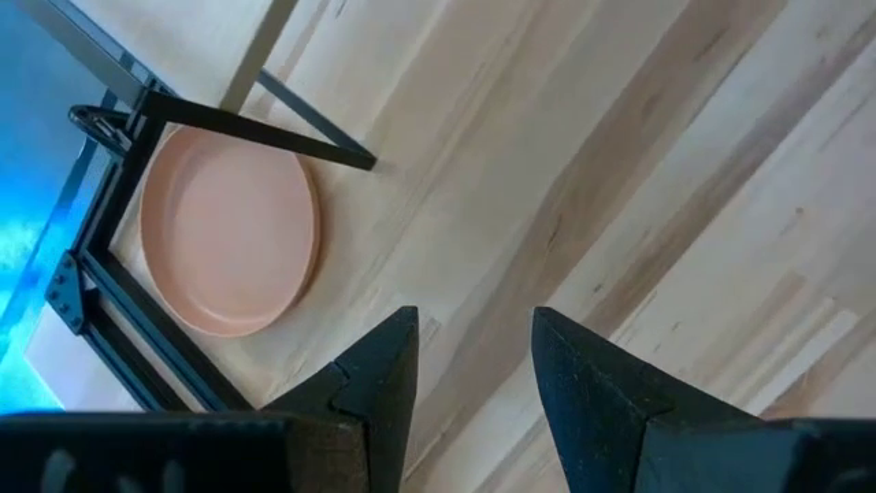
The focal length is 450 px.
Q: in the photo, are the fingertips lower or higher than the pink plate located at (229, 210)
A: lower
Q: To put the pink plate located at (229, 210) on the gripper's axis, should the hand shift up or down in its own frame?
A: down
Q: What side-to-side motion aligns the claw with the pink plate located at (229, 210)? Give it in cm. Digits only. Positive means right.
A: -19.4
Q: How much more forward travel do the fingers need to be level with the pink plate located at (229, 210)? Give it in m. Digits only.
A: 0.272
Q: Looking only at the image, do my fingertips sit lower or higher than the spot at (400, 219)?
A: lower
